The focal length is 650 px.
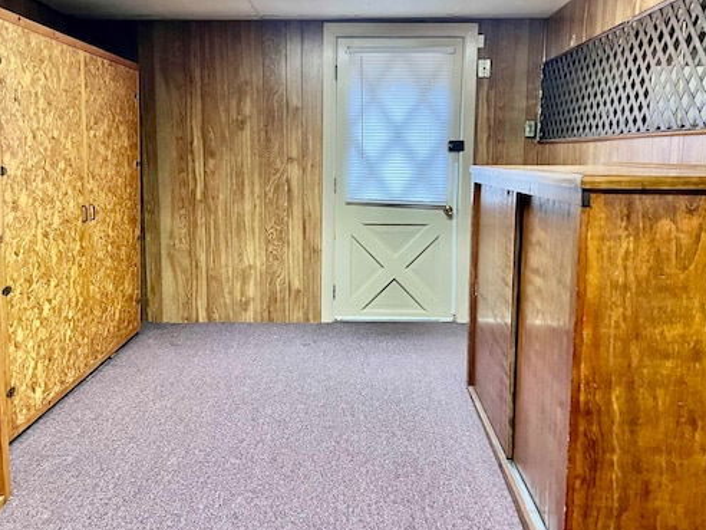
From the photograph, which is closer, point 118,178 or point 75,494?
point 75,494

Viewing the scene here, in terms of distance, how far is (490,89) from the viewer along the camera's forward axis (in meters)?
4.55

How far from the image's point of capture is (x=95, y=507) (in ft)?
7.29

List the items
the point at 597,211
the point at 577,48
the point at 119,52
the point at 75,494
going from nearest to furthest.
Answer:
the point at 597,211 → the point at 75,494 → the point at 577,48 → the point at 119,52

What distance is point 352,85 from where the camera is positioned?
4.53 meters

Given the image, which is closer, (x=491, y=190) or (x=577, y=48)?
(x=491, y=190)

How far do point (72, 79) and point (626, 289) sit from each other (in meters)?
2.79

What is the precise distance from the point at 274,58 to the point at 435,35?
113cm

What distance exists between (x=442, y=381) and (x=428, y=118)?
1.93 metres

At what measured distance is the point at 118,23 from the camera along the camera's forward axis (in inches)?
174

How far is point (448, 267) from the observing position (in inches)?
187

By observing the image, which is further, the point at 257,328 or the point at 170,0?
the point at 257,328

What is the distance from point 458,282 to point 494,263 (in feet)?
6.52

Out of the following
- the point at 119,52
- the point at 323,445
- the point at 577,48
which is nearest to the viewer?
the point at 323,445

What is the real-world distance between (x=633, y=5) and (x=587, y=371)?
2.20m

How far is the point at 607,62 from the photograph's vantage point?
3335 millimetres

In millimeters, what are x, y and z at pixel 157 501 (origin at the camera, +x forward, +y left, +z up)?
(2267, 693, -836)

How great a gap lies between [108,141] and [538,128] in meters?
2.86

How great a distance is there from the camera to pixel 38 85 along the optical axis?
2822mm

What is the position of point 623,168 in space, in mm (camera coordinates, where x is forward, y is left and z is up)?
(2132, -873, 312)

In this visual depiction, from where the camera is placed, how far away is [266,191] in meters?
4.63

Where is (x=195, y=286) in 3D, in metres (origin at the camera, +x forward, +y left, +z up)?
(4.72, 1.16, -0.16)

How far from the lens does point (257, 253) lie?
4.70m
